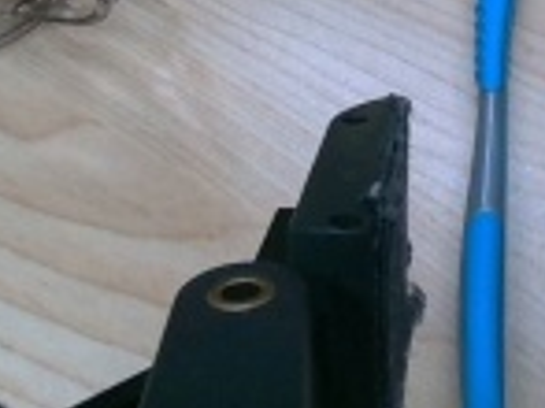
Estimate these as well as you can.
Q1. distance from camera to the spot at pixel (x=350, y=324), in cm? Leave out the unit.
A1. 7.8

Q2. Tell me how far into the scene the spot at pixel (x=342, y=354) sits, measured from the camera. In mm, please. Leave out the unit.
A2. 80

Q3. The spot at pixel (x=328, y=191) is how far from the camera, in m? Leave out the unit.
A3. 0.082

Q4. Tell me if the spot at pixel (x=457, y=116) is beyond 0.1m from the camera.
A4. Yes

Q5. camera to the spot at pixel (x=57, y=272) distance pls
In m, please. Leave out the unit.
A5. 0.199

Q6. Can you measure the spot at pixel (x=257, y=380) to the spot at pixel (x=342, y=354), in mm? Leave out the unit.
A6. 17

